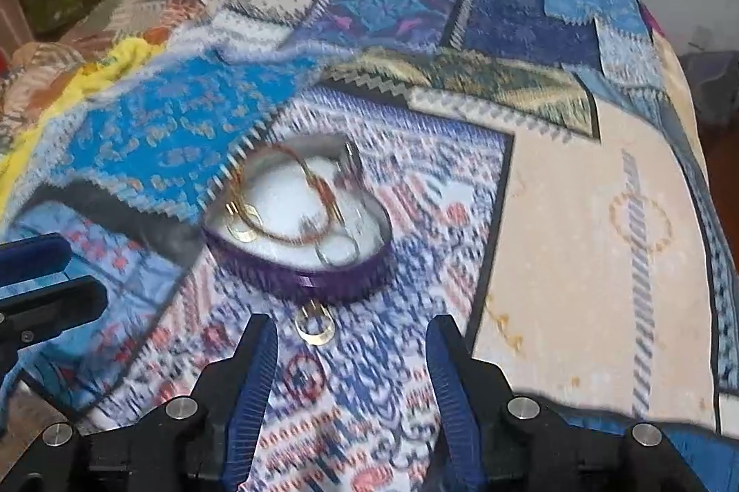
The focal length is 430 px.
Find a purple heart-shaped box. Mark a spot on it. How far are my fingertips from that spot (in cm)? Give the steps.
Where the fingertips would meet: pixel (349, 340), depth ~ 12.9 cm
Purple heart-shaped box: pixel (305, 274), depth ~ 20.1 cm
Forward = object depth - fingertip depth = 20.1 - 12.9 = 7.2 cm
Right of the fingertips ~ -2.0 cm
Down from the fingertips ~ -1.2 cm
Straight-line distance = sqrt(forward**2 + right**2 + down**2) = sqrt(7.2**2 + (-2.0)**2 + (-1.2)**2) = 7.6 cm
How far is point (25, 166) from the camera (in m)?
0.39
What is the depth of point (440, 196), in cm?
26.5
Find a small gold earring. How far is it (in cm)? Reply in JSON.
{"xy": [315, 327], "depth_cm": 20.9}
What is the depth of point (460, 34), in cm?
48.5
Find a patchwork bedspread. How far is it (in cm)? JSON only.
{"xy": [568, 208], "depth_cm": 25.6}
